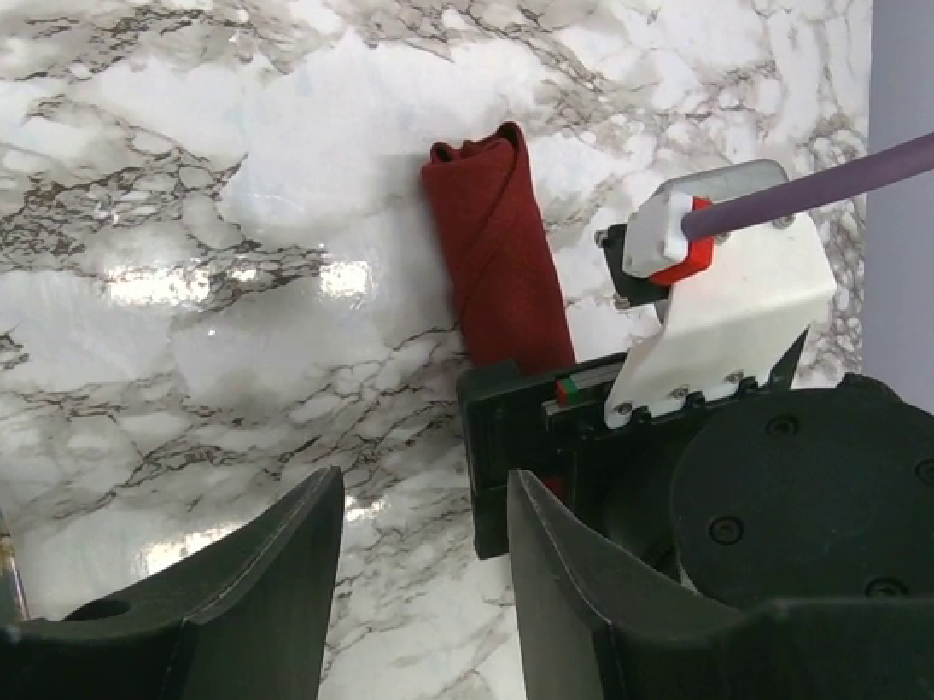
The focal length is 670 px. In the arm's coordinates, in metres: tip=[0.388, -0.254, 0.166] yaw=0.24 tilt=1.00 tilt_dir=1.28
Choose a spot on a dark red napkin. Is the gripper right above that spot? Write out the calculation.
Dark red napkin: at (509, 304)
Where the gripper would land: (206, 433)
Offset right in the image ≈ 0.121 m
Offset up in the image ≈ 0.054 m
Image right, in the arm's axes = (cos(yaw), sin(yaw)) = (cos(0.24), sin(0.24)) = (0.971, 0.238)
Image up, in the arm's axes = (-sin(yaw), cos(yaw)) = (-0.238, 0.971)
Move = offset right * image right + offset up * image up = 0.121 * (0.971, 0.238) + 0.054 * (-0.238, 0.971) = (0.105, 0.081) m
New position = tip + move = (0.388, -0.254) + (0.105, 0.081) = (0.493, -0.173) m
Length of the move = sqrt(0.105^2 + 0.081^2) = 0.133 m
Lined up (within 0.02 m)? 0.133 >= 0.02, so no
